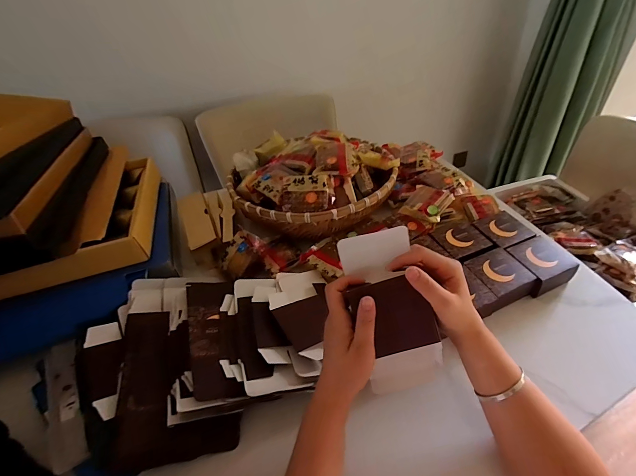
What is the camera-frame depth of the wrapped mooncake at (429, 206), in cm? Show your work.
Edges: (398, 212), (454, 198)
Actual size parallel to the image plane ~ 12.0 cm
Size in the image = sqrt((454 - 398)**2 + (212 - 198)**2) = 58 px
Focal length ~ 320 px
Depth = focal length * actual size / size in the image = 320 * 12.0 / 58 = 66.2 cm
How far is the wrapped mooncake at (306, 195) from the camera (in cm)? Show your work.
Edges: (280, 195), (334, 195)
Actual size parallel to the image plane ~ 10.1 cm
Size in the image = 334 - 280 = 54 px
Depth = focal length * actual size / size in the image = 320 * 10.1 / 54 = 59.9 cm
